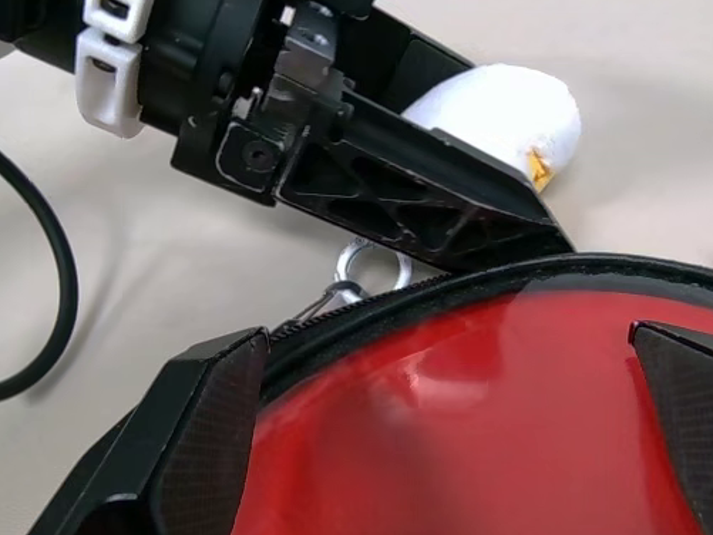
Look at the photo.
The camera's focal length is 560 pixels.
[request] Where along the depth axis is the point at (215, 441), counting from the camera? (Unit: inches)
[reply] 3.0
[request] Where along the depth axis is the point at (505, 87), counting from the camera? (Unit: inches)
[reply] 6.1
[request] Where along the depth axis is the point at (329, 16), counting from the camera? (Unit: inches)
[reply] 4.7
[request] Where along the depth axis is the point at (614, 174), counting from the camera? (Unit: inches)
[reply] 6.9
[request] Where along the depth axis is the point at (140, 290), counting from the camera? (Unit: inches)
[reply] 7.2
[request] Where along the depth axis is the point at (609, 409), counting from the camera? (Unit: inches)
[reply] 4.1
